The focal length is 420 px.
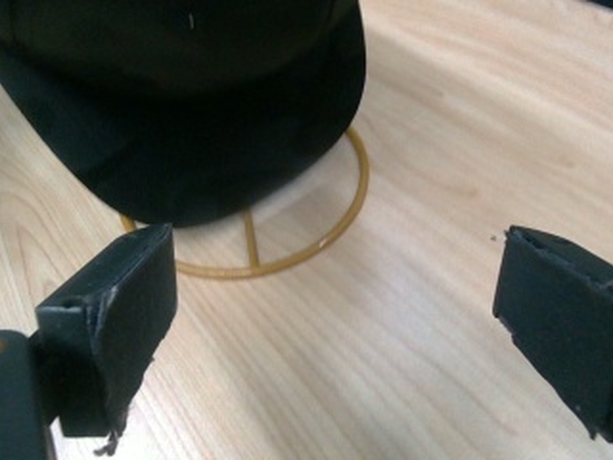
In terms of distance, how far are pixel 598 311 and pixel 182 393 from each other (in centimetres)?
17.2

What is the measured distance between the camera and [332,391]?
0.189 metres

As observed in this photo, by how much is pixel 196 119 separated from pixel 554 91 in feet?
0.855

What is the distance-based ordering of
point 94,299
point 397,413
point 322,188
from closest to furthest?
point 94,299, point 397,413, point 322,188

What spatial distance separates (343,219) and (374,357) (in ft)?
0.260

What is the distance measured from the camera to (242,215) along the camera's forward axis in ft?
0.814

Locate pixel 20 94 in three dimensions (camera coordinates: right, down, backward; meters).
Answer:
(-0.116, -0.055, -0.164)

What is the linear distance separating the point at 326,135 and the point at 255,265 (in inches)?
3.43

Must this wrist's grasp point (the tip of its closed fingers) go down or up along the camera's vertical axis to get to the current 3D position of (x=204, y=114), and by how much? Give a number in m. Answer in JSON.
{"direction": "up", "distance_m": 0.061}

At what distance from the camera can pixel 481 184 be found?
0.838 feet

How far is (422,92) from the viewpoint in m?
0.309

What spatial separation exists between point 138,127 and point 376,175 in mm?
144

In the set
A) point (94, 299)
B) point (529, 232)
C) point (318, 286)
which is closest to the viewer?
point (94, 299)

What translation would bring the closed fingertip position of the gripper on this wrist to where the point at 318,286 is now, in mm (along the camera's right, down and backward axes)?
(1, 23, -107)

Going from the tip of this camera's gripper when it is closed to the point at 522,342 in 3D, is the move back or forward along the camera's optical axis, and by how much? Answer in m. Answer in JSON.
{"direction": "back", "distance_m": 0.024}

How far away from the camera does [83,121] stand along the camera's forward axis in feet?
0.562

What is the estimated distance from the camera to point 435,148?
27.5 cm

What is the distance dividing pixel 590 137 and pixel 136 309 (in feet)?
0.999

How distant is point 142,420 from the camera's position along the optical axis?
0.184 metres

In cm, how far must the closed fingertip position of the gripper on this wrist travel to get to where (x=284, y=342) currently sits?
10.4

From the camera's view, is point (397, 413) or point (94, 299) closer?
point (94, 299)

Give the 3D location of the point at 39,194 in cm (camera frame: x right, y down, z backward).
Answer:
(-17.5, -2.3, -26.6)

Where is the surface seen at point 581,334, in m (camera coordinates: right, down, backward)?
(0.047, 0.018, -0.073)

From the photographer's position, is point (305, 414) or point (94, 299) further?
point (305, 414)

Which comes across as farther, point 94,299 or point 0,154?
point 0,154

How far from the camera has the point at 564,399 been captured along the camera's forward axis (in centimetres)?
7.7

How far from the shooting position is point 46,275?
230 mm
